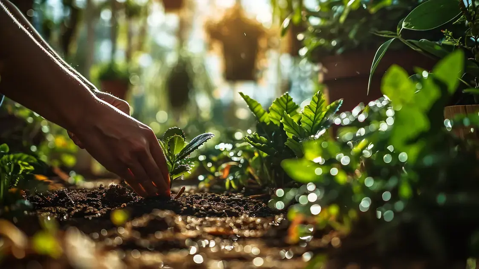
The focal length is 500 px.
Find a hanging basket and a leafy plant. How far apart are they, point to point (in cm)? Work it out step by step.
Hanging basket: pixel (238, 43), depth ≈ 246.7 cm
Leafy plant: pixel (287, 131), depth ≈ 101.1 cm
Gap across the image ≈ 44.9 cm
Depth gap = 246.7 - 101.1 = 145.6 cm
Distance = √(gap across the image² + depth gap²) = √(44.9² + 145.6²) = 152.4 cm
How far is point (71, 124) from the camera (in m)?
0.878
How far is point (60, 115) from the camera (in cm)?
87.1
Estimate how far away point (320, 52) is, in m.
1.442
